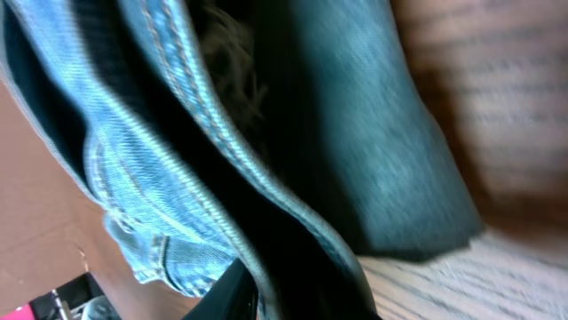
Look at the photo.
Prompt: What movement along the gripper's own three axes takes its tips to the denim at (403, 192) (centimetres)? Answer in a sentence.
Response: Move the gripper 3.7 centimeters to the right, 2.6 centimeters up and 0.3 centimeters forward.

